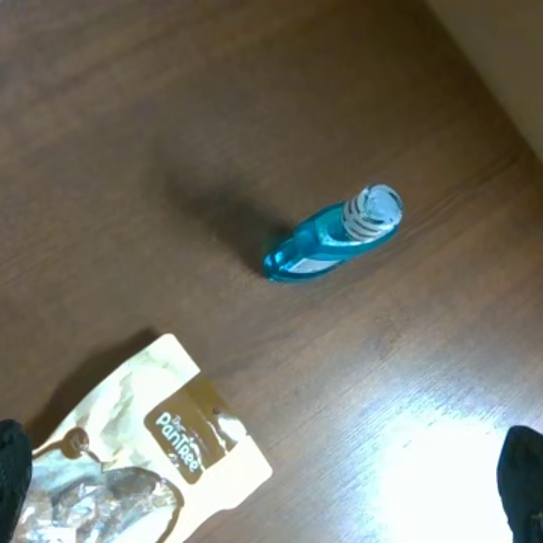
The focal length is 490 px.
(1) If you covered the half of the photo that doesn't show the cream packet seen at (148, 462), which half would stay visible, left or right?
Solution: left
(2) Hauling the cream packet seen at (148, 462) over to the blue bottle seen at (352, 225), which side of the cream packet seen at (148, 462) is the trailing side, left or right?
Solution: left
(3) Which direction, right or left, would the blue bottle seen at (352, 225) travel in this view if relocated to the gripper's other side?
Solution: left
